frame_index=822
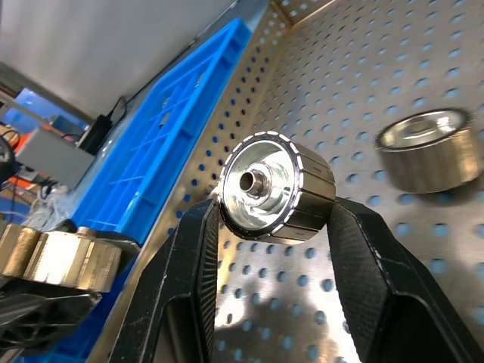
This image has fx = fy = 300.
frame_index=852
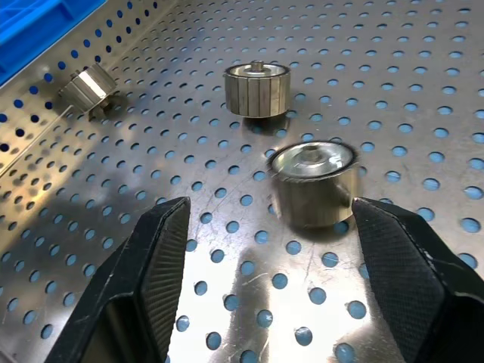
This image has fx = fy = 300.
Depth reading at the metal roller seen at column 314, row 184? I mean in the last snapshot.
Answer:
~115mm
